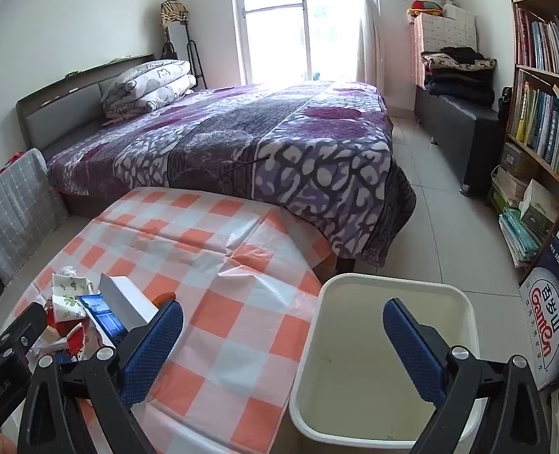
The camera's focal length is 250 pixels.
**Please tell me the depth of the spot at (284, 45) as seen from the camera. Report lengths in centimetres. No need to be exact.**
207

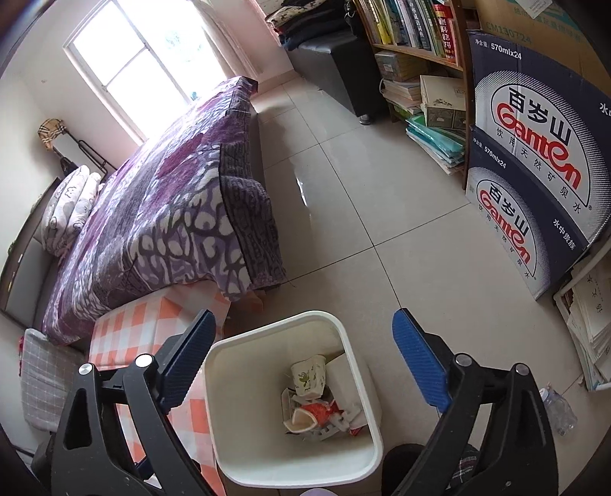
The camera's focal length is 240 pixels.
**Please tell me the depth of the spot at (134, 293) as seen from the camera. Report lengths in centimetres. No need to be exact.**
49

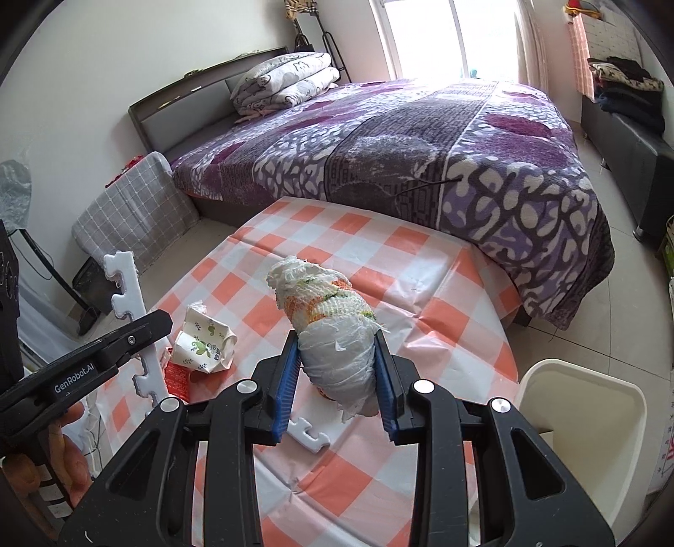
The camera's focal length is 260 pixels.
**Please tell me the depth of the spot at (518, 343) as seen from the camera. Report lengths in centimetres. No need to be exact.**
48

